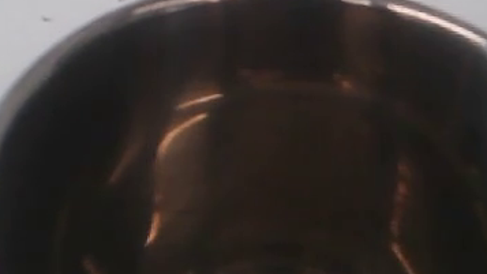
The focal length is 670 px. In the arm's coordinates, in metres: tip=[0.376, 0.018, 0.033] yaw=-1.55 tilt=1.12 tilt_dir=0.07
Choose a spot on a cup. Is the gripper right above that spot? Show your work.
Cup: pixel (295, 201)
Spot straight below the gripper: (276, 250)
Offset right in the image ~ 0.004 m
Offset up in the image ~ 0.006 m
Image right, in the arm's axes = (cos(yaw), sin(yaw)) = (cos(-1.55), sin(-1.55)) = (0.021, -1.000)
Image up, in the arm's axes = (-sin(yaw), cos(yaw)) = (1.000, 0.021)
Move = offset right * image right + offset up * image up = 0.004 * (0.021, -1.000) + 0.006 * (1.000, 0.021) = (0.006, -0.004) m
Target = tip + move = (0.376, 0.018) + (0.006, -0.004) = (0.382, 0.014) m
Length of the move = sqrt(0.006**2 + (-0.004)**2) = 0.007 m
Lined up (within 0.02 m)? 0.007 < 0.02, so yes
